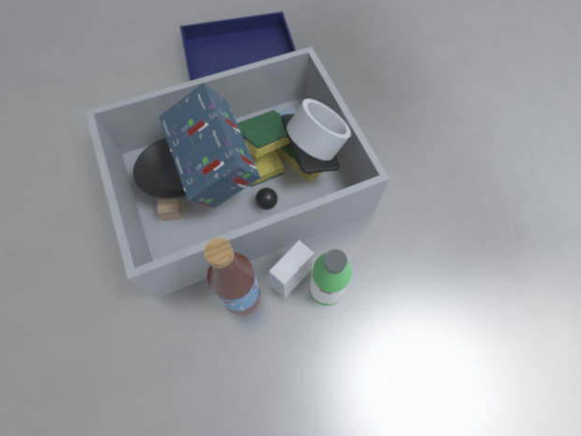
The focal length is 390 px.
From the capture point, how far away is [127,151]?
29.57 inches

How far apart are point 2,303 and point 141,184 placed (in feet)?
0.912

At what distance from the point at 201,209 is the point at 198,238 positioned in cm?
5.5

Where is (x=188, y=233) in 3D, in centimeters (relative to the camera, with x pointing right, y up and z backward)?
(-17.5, -2.6, -68.8)

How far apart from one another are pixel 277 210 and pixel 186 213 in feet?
0.526

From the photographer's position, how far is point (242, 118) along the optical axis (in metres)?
0.786

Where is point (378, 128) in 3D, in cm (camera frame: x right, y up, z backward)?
(17.9, 18.3, -78.1)

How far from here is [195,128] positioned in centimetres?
60.4

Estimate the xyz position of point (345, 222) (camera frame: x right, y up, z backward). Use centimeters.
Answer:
(9.9, -0.7, -69.5)

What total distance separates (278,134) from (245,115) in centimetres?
14.7

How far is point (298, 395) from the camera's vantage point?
58.7cm

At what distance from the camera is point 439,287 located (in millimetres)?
649

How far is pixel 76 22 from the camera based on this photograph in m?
0.896

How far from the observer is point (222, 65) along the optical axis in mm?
842

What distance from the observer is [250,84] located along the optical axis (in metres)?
0.718

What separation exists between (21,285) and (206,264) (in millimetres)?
309

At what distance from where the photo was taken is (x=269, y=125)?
688 mm

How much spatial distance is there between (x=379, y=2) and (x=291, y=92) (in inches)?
14.94
